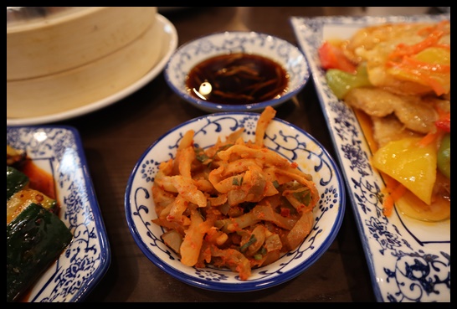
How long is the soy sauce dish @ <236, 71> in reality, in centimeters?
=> 11.6 cm
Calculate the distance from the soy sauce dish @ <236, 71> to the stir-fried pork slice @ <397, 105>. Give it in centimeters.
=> 12.9 cm
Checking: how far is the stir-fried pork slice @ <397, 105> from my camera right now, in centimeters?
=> 30.6 cm
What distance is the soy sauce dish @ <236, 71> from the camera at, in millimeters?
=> 364 mm
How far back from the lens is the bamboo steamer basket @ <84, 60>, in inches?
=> 11.8 in
